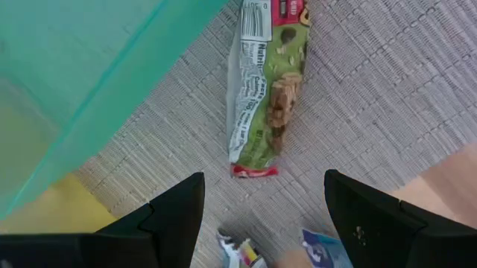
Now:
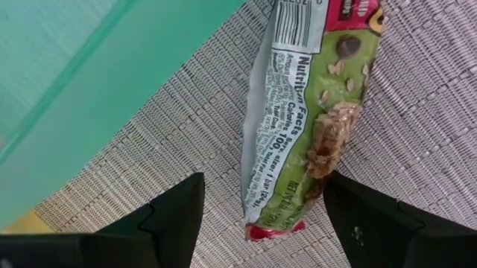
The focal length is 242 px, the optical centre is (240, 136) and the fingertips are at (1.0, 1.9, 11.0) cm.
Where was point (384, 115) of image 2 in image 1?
[328, 83]
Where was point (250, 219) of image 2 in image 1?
[232, 159]
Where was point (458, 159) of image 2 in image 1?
[382, 113]
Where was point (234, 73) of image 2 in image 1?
[218, 59]
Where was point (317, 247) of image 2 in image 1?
[289, 189]
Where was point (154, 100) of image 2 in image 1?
[161, 83]
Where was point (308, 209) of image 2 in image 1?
[274, 153]
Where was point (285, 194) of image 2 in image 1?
[255, 140]
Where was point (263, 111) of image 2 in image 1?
[239, 85]
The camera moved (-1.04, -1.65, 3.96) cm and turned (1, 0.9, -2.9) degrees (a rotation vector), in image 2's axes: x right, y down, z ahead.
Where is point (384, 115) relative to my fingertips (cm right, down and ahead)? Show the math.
Match in image 1: (328, 83)
Lens distortion: small
With the camera's turn undone = (328, 83) rotated by (-1, -0.9, 2.9) degrees = (326, 92)
Parallax in x = 326 - 384 = -58 px
Pixels from centre = 326 - 240 = 86 px
Depth = (focal length · move right - pixels from centre · move ahead) / parallax = (242 · (-1.04) - 86 · 3.96) / (-58) = (-251.68 - 340.56) / (-58) = -592.24 / (-58) = 10.2 cm
Right of the camera = (x - centre x) · depth / focal length = (384 - 240) · 10.2 / 242 = 6.1 cm
Down from the camera = (y - centre y) · depth / focal length = (115 - 136) · 10.2 / 242 = -0.9 cm
From the fingertips = (right, down, depth) - fingertips = (6.1, -0.9, 10.2) - (1.0, 1.9, 11.0) = (5.1, -2.8, -0.8) cm
Between the fingers? no
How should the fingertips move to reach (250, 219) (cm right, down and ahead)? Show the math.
Match in image 1: (232, 159)
Lens distortion: small
With the camera's turn undone = (232, 159) rotated by (-1, -0.9, 2.9) degrees = (227, 163)
Parallax in y = 163 - 219 = -56 px
Pixels from centre = 163 - 136 = 27 px
Depth = (focal length · move down - pixels from centre · move ahead) / parallax = (242 · (-1.65) - 27 · 3.96) / (-56) = (-399.3 - 106.92) / (-56) = -506.22 / (-56) = 9.0 cm
Right of the camera = (x - centre x) · depth / focal length = (250 - 240) · 9.0 / 242 = 0.4 cm
Down from the camera = (y - centre y) · depth / focal length = (219 - 136) · 9.0 / 242 = 3.1 cm
From the fingertips = (right, down, depth) - fingertips = (0.4, 3.1, 9.0) - (1.0, 1.9, 11.0) = (-0.6, 1.2, -2.0) cm
Between the fingers? yes
